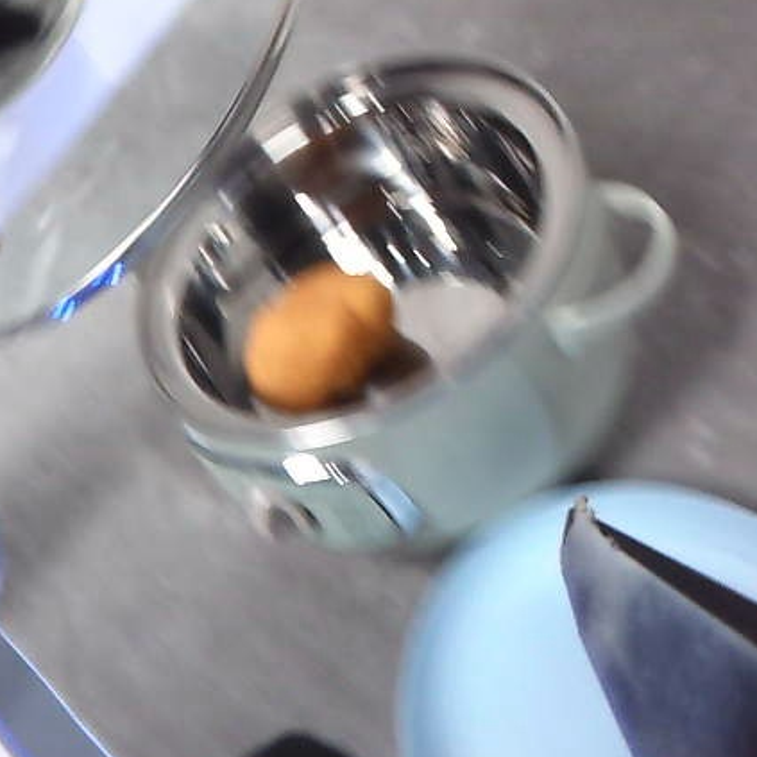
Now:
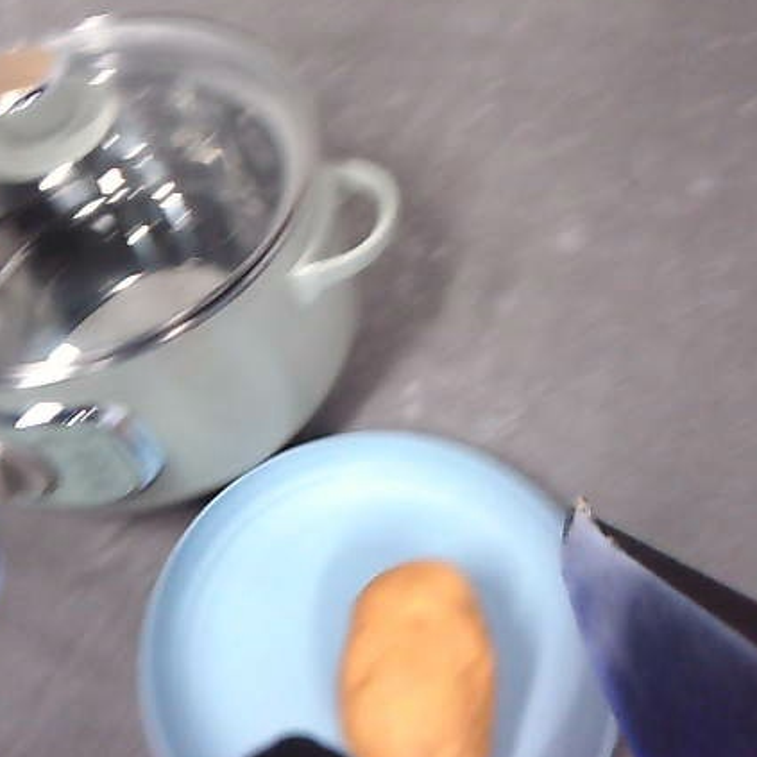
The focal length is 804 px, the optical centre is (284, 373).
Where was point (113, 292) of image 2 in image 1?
hidden
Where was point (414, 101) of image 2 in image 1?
[716, 70]
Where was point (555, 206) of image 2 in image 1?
out of view
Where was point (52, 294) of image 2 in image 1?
hidden
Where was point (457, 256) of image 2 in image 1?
out of view
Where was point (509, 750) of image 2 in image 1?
out of view
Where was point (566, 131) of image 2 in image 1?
out of view
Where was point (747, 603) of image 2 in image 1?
on the gripper
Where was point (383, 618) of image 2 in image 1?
hidden
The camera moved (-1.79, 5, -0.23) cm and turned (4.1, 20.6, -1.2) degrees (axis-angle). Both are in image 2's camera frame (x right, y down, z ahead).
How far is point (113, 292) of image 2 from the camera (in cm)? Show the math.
Match in image 1: hidden, so can't triangulate
Estimated depth ≈ 50.5 cm
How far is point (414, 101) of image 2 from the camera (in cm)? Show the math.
Match in image 1: (716, 70)
Lens distortion: small
Without the rotation = (716, 70) rotated by (-4.1, -20.6, 1.2) degrees = (391, 169)
Parallax in y = 169 - 101 = 68 px
Pixels from centre = 169 - 373 = -204 px
Depth = (focal length × move down - pixels from centre × move ahead) / parallax = (804 × 5 - (-204) × (-0.23)) / 68 = (4020 - 46.92) / 68 = 3973.08 / 68 = 58.4 cm
